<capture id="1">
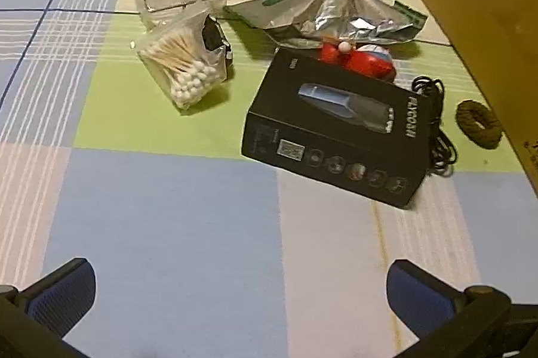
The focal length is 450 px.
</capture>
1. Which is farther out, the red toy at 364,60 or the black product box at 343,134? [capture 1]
the red toy
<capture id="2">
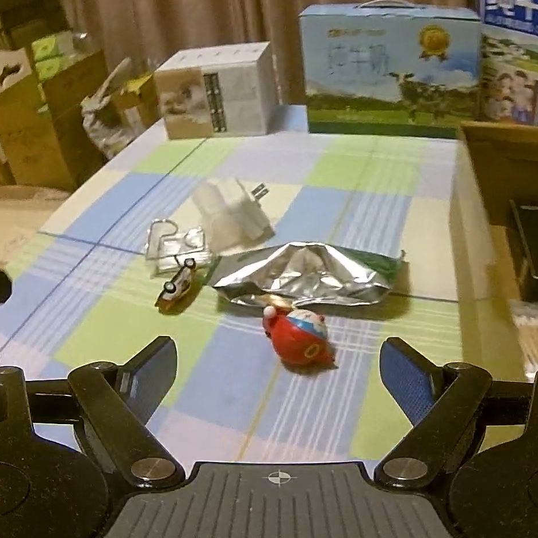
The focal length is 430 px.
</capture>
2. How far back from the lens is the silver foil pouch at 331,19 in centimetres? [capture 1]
around 39.6 centimetres
